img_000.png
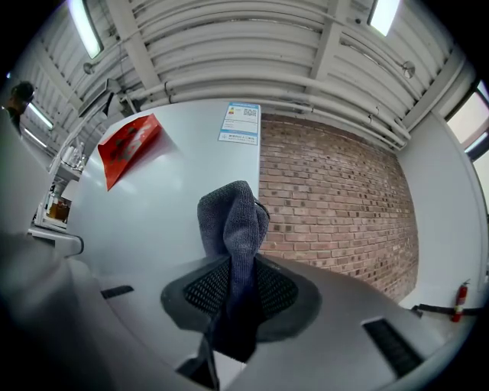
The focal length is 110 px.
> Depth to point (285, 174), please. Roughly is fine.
Around 848 mm.
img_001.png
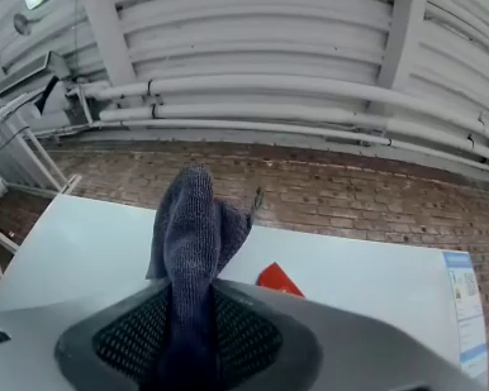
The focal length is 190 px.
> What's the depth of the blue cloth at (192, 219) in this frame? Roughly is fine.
Somewhere near 99 mm.
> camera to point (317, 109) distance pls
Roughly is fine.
That's 1060 mm.
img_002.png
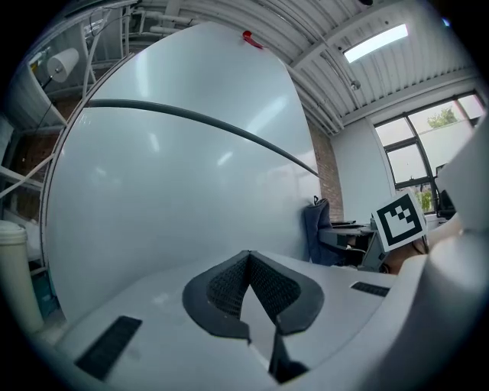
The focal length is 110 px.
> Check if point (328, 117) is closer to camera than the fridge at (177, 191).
No.
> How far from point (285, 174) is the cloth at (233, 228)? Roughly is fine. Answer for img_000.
845 mm
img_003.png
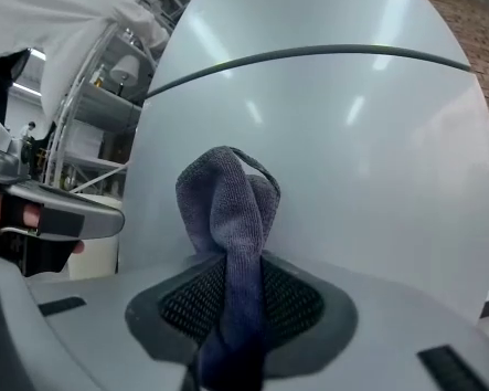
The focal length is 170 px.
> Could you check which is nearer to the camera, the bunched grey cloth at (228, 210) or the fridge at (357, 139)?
The bunched grey cloth.
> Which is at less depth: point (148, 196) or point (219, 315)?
Point (219, 315), I think.
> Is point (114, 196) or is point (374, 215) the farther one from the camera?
Point (114, 196) lies farther out.
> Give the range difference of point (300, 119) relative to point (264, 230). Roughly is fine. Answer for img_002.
Just about 165 mm.
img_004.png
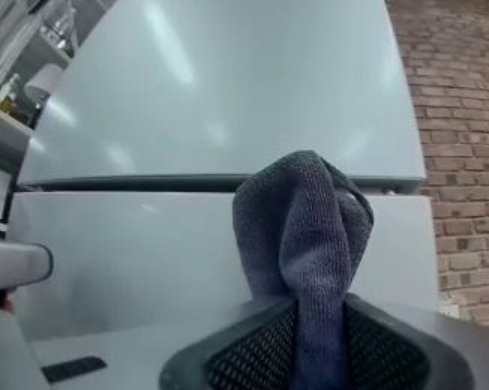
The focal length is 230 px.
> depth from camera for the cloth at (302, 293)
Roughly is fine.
The depth is 94 mm.
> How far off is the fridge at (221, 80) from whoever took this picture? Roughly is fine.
Roughly 198 mm from the viewpoint.
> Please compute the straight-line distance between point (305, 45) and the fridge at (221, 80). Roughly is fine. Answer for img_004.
That's roughly 84 mm.
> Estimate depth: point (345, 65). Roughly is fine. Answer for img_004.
Somewhere near 164 mm.
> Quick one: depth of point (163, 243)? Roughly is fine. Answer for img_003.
201 mm, roughly.
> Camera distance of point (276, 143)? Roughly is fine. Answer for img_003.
It's about 151 mm away.
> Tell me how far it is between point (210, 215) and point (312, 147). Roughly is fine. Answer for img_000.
I get 1193 mm.
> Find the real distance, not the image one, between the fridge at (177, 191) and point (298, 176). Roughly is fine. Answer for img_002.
Close to 228 mm.
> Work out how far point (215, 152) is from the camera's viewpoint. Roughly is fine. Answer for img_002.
Close to 138 mm.
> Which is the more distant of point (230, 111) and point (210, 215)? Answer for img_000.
point (230, 111)
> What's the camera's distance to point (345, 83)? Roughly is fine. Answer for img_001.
933 mm.
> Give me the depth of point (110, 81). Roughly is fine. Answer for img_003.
That's 941 mm.
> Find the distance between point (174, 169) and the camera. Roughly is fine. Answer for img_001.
Its depth is about 1101 mm.
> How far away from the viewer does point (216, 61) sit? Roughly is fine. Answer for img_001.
Point (216, 61) sits about 1189 mm away.
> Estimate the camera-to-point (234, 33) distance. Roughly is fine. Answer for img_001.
It's roughly 1041 mm from the lens.
